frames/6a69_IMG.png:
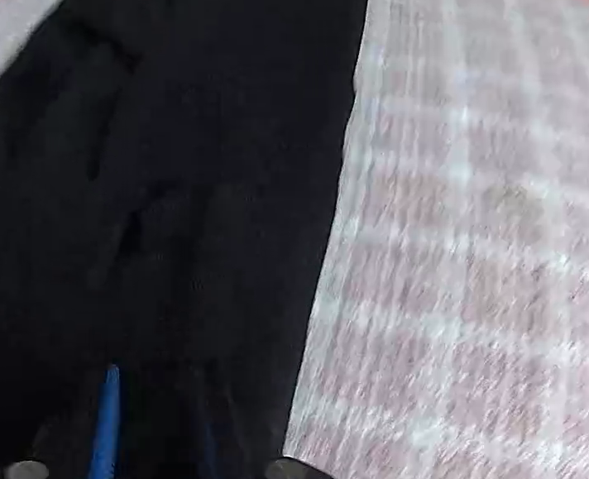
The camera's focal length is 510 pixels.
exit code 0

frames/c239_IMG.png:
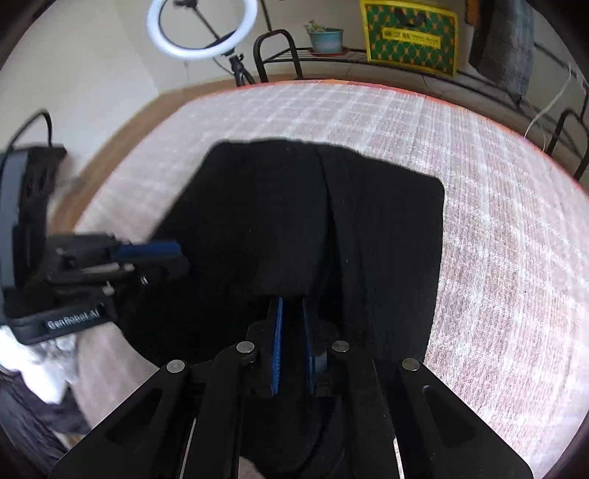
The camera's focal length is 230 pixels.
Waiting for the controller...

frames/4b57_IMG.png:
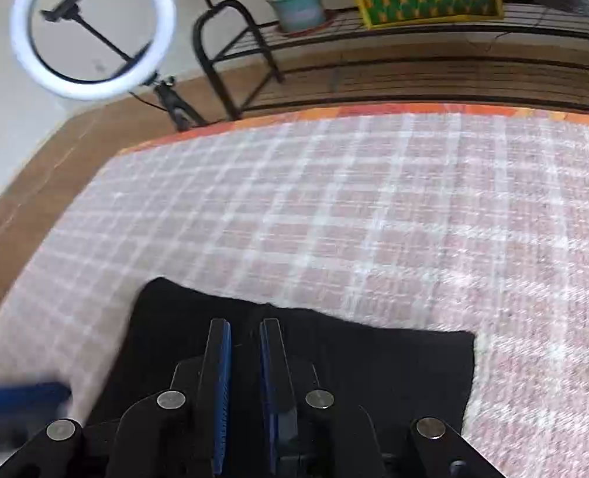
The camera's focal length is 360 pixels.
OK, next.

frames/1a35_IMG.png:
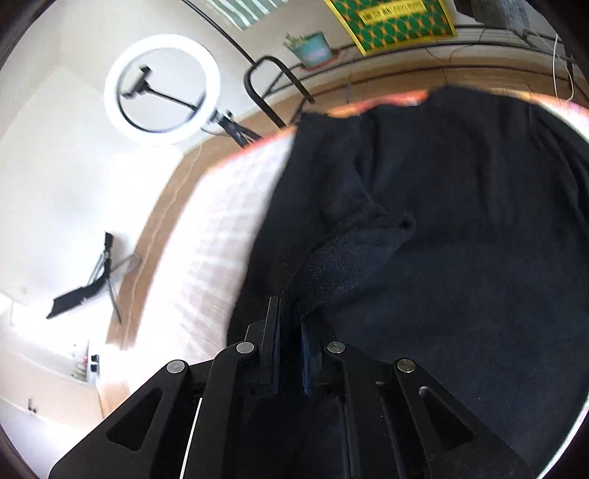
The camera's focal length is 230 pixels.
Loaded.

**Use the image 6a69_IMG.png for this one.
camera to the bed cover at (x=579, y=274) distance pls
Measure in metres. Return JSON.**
{"answer_m": 0.190}

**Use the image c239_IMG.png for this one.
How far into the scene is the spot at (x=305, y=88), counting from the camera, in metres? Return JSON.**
{"answer_m": 0.337}

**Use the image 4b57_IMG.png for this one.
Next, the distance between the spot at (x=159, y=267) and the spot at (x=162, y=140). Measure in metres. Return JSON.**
{"answer_m": 0.294}

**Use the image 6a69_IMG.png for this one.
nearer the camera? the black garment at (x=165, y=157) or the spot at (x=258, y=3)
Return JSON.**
{"answer": "black garment at (x=165, y=157)"}

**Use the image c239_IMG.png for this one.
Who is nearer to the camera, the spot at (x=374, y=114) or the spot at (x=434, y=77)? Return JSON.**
{"answer": "spot at (x=374, y=114)"}

